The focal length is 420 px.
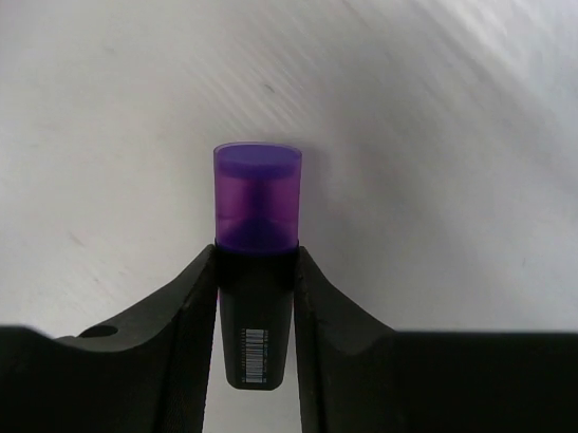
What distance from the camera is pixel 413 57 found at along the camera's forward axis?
142mm

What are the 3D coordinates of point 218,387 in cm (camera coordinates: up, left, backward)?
(-9.7, 4.0, -23.4)

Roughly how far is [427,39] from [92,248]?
0.610 feet

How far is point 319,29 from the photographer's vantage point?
0.478 ft

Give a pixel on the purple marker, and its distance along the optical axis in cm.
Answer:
(258, 192), 12.6 cm

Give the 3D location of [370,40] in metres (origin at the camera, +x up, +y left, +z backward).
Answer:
(0.061, -0.028, -0.143)

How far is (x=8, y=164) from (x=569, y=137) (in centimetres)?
24.8

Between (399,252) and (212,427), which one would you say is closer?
(399,252)

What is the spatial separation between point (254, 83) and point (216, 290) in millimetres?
84

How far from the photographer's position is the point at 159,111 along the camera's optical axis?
6.85 inches

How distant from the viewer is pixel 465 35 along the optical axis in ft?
0.446

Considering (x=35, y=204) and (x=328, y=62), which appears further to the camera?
(x=35, y=204)

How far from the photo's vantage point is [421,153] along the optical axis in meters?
0.155

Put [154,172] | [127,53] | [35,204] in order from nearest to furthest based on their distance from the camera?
[127,53] → [154,172] → [35,204]

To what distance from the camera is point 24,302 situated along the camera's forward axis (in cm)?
24.9

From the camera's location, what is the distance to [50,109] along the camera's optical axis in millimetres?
187

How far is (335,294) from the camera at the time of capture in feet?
0.331

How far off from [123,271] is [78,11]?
0.126m
